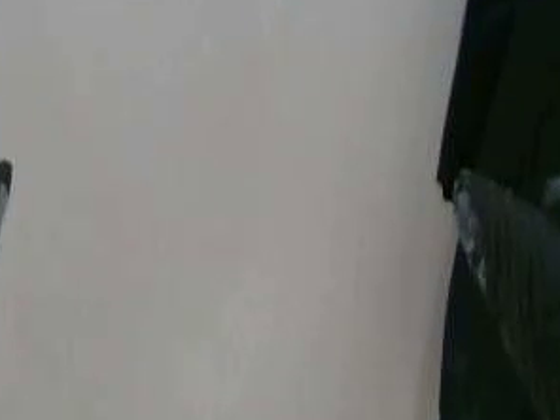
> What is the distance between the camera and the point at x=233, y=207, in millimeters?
398 millimeters
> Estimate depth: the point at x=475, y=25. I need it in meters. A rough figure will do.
0.37 meters
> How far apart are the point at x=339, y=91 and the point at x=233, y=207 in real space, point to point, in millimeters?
86 millimeters
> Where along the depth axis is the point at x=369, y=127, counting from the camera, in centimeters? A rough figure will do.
39 centimeters
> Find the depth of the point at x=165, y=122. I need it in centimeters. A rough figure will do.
39 centimeters
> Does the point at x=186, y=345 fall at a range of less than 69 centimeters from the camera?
yes
